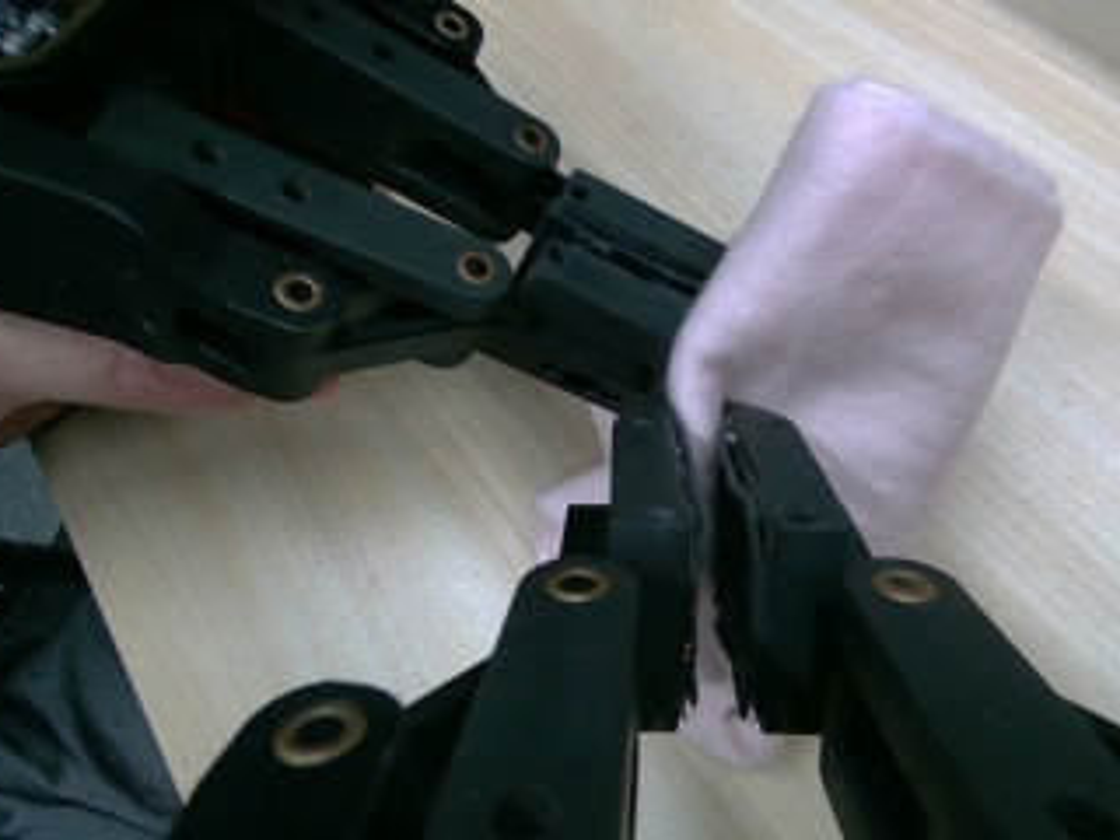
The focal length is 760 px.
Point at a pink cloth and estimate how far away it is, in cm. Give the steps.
Location: (859, 309)
Opposite edges: (733, 249), (994, 377)
Apparent size = √((994 - 733)² + (377 - 249)²) = 291 px
Physical size ≈ 3.6 cm
Distance from the camera = focal length × physical size / apparent size = 760 × 3.6 / 291 = 9.4 cm
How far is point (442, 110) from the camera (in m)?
0.104
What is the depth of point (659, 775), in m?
0.125
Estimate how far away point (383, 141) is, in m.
0.109
